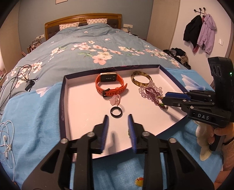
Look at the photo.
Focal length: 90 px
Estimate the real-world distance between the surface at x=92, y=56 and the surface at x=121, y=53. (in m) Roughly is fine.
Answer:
0.24 m
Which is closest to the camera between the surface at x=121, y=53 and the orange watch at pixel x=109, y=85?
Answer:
the orange watch at pixel x=109, y=85
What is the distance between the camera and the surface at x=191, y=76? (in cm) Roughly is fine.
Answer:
34 cm
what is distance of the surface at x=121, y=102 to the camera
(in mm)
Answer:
186 mm
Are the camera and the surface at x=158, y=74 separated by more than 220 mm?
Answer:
yes
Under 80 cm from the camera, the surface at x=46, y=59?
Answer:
yes
